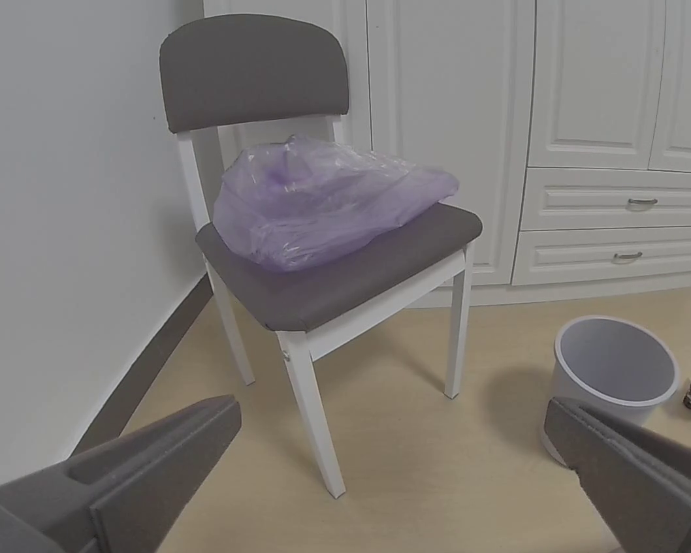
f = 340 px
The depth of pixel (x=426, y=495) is 556 mm.
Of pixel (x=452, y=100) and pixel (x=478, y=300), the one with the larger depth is pixel (x=478, y=300).
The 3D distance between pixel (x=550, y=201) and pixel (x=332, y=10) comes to 736 mm.
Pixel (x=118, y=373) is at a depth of 741 mm.
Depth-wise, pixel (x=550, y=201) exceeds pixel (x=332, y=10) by 170 mm.
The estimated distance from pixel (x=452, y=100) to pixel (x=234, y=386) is 880 mm.
